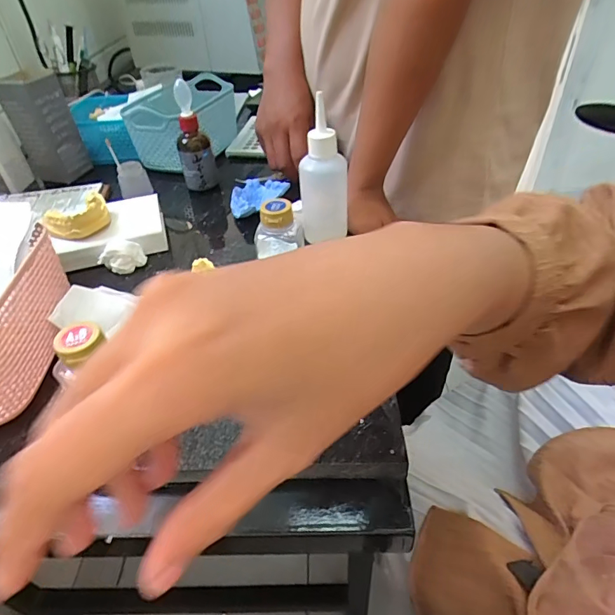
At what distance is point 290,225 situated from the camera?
40.7 centimetres

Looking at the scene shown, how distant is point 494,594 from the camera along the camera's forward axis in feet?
1.266

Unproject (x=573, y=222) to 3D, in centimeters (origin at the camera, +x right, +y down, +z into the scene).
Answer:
(13.4, -4.3, 21.6)

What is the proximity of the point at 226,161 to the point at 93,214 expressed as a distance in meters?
0.291

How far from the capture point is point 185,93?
0.549 metres

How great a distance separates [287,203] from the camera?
1.306 ft

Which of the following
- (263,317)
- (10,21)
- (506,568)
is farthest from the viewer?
(10,21)

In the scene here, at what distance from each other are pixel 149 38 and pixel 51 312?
1.258 metres

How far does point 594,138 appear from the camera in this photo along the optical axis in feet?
3.929

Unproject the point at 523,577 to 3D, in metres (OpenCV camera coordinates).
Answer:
(0.196, 0.244, 0.389)

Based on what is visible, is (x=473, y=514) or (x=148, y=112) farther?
(x=148, y=112)

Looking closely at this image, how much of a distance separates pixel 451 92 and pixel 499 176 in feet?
0.602

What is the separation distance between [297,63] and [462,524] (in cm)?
63.6

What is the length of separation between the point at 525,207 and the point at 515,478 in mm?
458

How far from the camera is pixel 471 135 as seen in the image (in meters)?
0.480

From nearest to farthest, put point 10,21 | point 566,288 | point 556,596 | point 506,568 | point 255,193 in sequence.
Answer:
1. point 566,288
2. point 556,596
3. point 506,568
4. point 255,193
5. point 10,21

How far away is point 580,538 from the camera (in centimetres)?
39.0

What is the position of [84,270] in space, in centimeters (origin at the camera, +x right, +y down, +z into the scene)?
(-23.8, -4.0, 45.9)

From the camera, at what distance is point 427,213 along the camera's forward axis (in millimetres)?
567

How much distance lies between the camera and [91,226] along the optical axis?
0.468 meters

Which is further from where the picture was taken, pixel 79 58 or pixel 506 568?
pixel 79 58

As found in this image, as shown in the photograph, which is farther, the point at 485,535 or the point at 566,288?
the point at 485,535

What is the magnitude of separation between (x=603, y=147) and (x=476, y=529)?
1250mm
